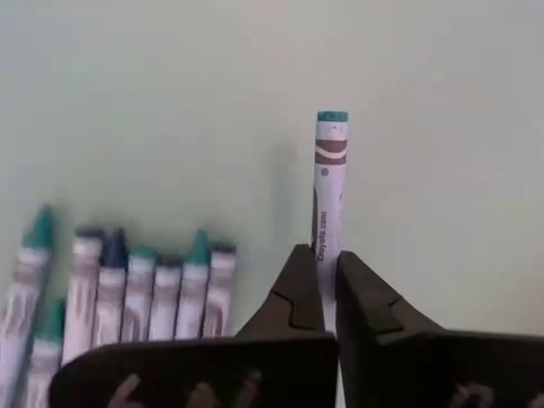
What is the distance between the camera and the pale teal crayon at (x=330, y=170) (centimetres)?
9.7 cm.

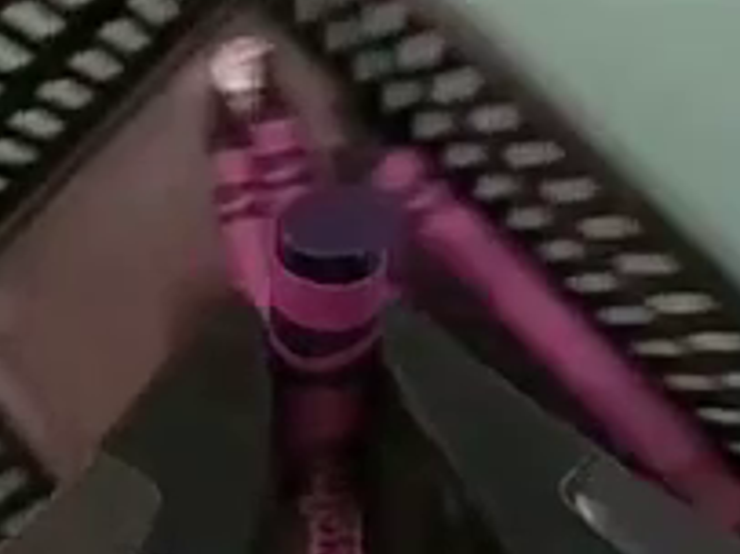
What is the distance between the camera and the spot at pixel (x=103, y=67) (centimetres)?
17.8 cm.

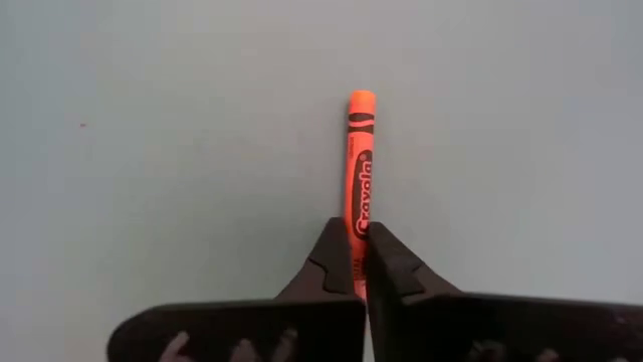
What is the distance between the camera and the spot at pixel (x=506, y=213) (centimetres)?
10.2 cm.

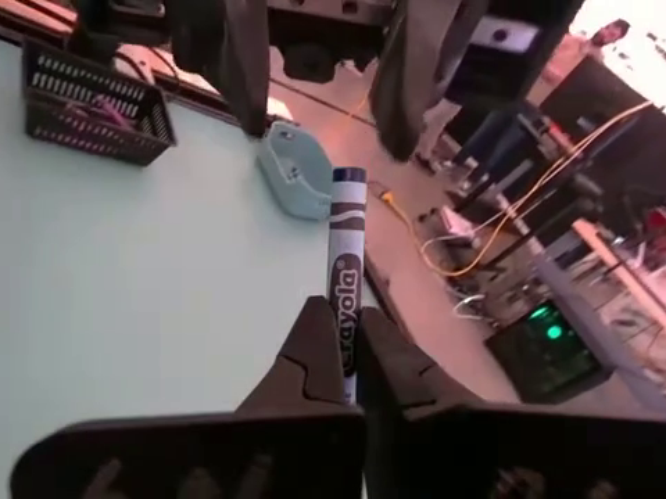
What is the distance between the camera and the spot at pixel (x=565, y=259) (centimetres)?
279.9 cm.

